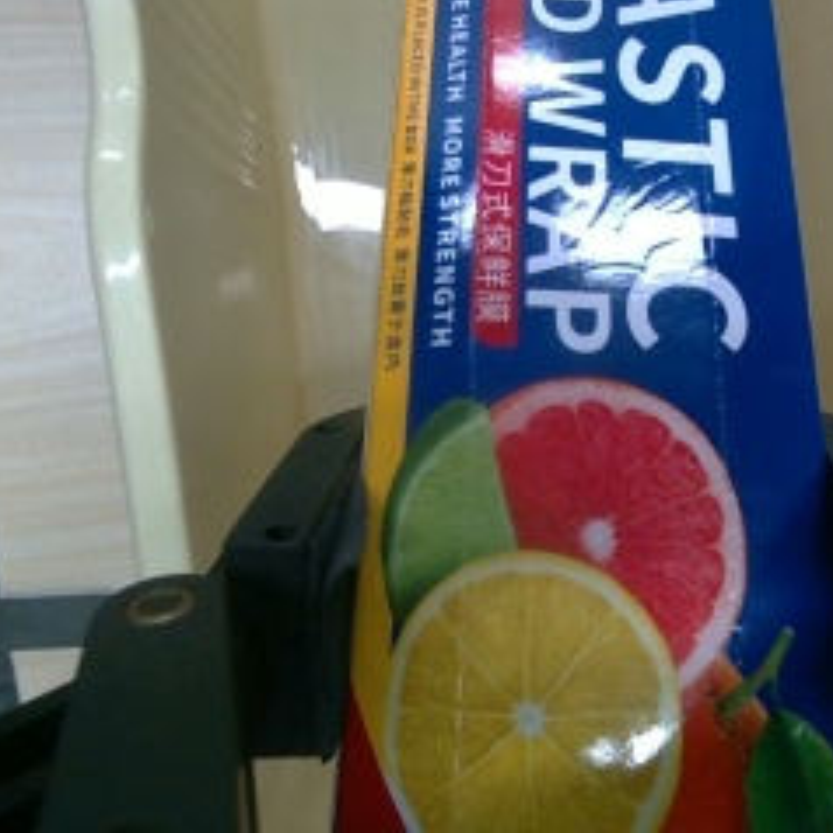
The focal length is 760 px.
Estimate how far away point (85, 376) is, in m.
0.278
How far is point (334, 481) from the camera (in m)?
0.084
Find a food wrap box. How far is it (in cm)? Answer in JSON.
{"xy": [593, 684], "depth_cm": 7.8}
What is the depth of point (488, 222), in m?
0.095
